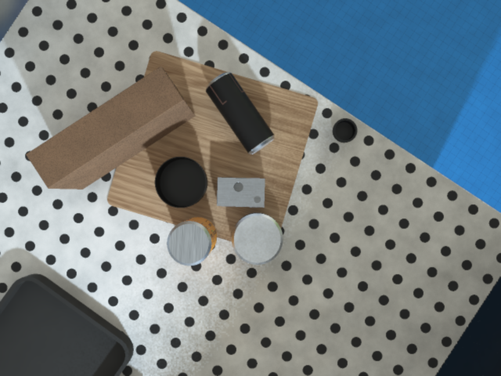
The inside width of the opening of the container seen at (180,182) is 8 centimetres.
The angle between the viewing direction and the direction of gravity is 1°.
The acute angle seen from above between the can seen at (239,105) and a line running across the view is 55°.
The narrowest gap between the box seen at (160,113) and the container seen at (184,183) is 4 centimetres.
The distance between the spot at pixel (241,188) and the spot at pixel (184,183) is 10 centimetres.
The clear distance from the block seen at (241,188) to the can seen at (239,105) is 4 centimetres.
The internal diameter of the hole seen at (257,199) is 1 centimetre.
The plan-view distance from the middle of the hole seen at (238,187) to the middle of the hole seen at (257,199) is 4 centimetres.
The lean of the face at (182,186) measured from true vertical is 90°.
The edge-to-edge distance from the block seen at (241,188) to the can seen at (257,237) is 1 centimetre.
